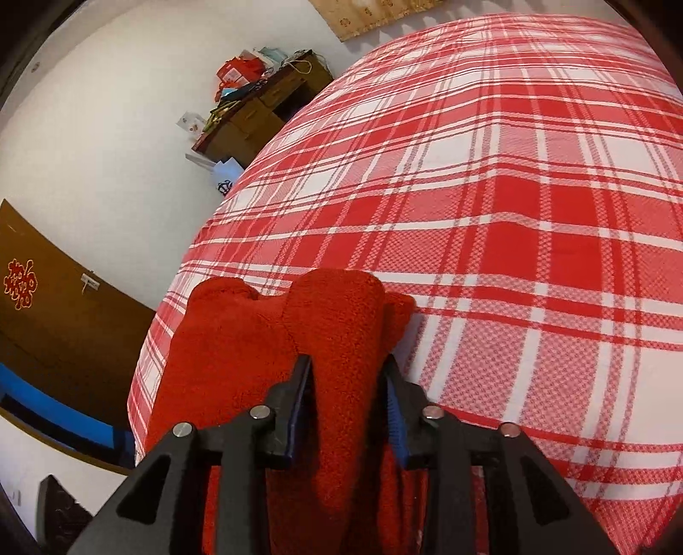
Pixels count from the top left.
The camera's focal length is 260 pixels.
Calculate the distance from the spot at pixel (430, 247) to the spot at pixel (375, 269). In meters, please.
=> about 0.035 meters
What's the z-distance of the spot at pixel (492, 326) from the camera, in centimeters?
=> about 10.0 centimeters
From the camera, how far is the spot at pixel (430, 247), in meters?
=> about 0.139 meters
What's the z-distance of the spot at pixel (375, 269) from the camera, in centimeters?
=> about 15.5 centimeters
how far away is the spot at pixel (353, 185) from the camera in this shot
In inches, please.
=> about 8.6 inches
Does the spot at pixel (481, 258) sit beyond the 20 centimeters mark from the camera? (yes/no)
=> no
